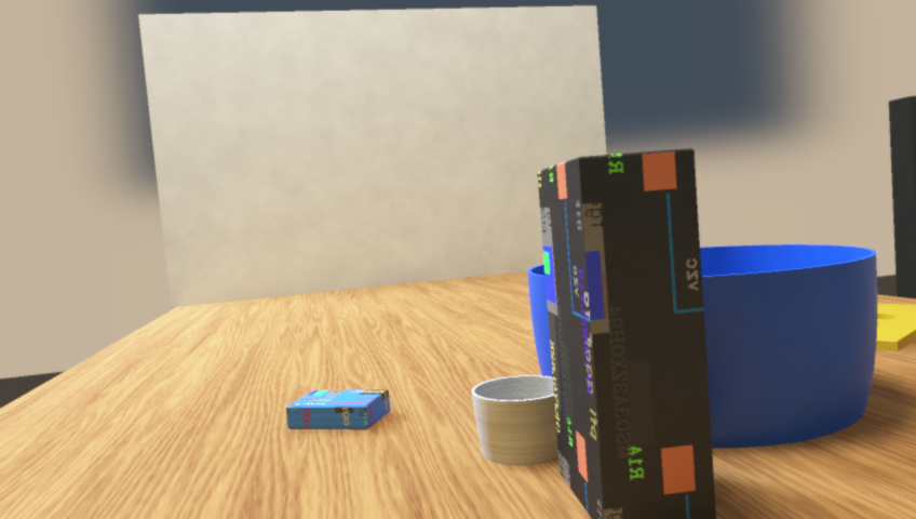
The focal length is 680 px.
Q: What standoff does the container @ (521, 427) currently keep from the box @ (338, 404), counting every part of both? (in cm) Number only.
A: 8.4
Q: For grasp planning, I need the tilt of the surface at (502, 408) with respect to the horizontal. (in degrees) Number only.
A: 88
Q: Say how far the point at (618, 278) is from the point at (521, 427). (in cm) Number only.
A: 11.8
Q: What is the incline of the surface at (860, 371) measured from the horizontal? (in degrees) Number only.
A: 83
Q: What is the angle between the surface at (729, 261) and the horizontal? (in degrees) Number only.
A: 90
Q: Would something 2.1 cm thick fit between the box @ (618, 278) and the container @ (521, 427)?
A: no
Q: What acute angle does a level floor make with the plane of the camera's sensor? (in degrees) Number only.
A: 86
